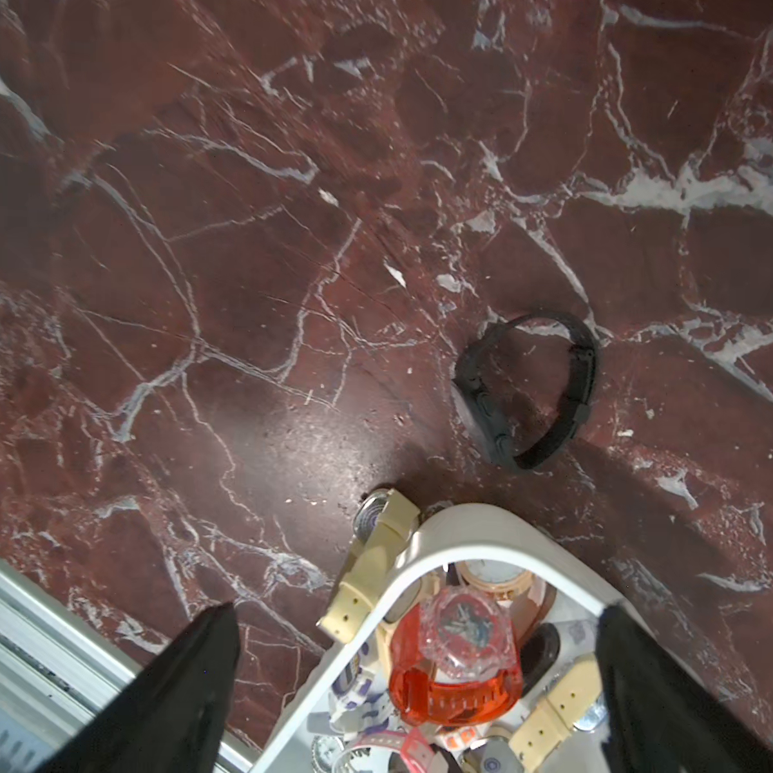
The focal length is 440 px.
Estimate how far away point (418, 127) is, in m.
0.21
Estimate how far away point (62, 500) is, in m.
0.27
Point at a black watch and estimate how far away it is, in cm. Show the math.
Location: (491, 422)
Endpoints: (506, 322), (563, 444)
Span in pixels = √((563 - 506)² + (444 - 322)²) = 135 px
Physical span ≈ 6.3 cm
Distance from the camera = focal length · physical span / span in pixels = 440 · 6.3 / 135 = 20.5 cm
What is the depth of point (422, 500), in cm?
24.7
